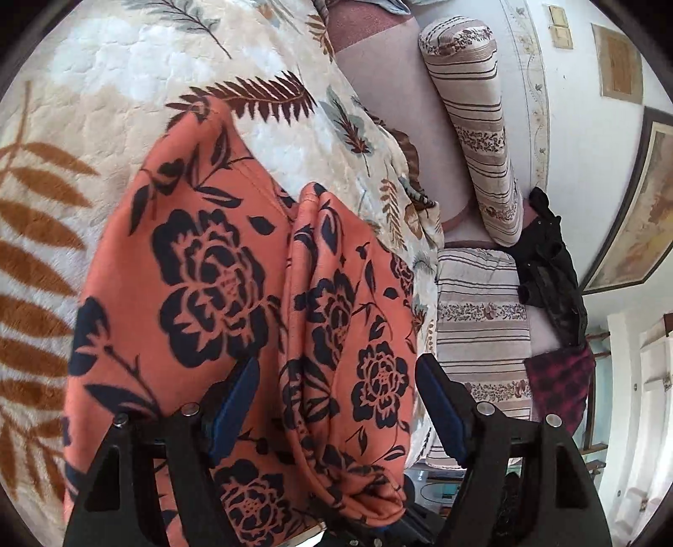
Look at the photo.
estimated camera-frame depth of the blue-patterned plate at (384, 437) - not visible
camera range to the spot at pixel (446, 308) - 0.77 meters
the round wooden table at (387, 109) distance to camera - not found
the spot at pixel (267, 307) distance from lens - 0.14 meters
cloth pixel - (337, 295)
